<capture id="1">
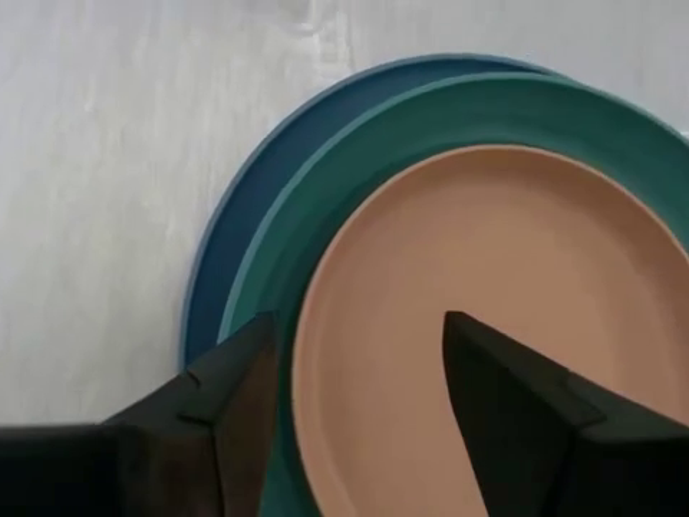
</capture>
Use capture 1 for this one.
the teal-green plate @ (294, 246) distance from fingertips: 7 cm
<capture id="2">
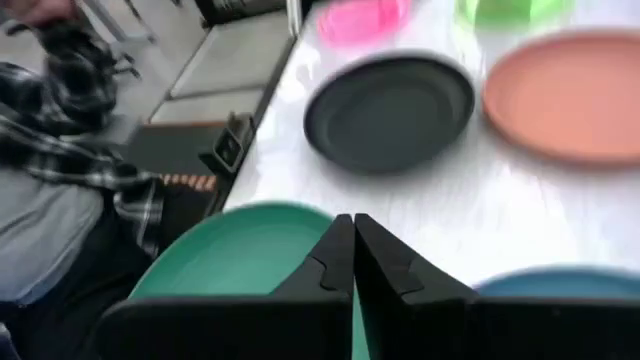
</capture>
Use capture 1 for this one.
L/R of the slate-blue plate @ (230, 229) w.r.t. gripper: left
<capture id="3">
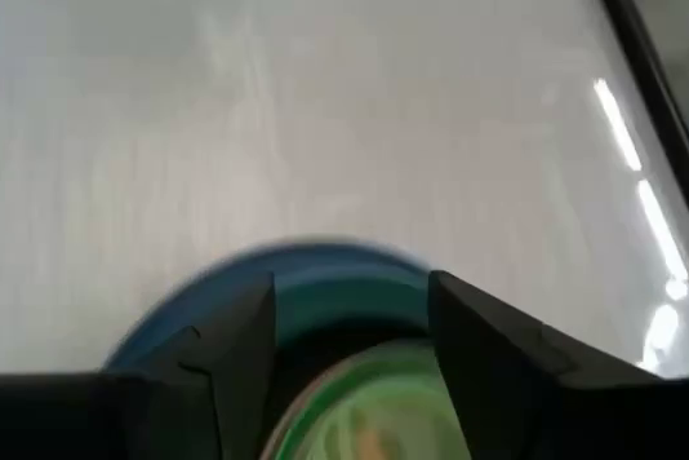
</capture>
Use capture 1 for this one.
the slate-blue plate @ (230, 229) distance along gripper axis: 7 cm
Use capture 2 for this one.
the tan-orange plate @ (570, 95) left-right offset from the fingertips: 25 cm to the right
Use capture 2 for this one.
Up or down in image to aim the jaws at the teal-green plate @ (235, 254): down
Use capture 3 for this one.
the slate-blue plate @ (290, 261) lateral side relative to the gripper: left
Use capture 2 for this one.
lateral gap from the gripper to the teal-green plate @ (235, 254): 10 cm to the left
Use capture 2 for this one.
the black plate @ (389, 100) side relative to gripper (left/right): right
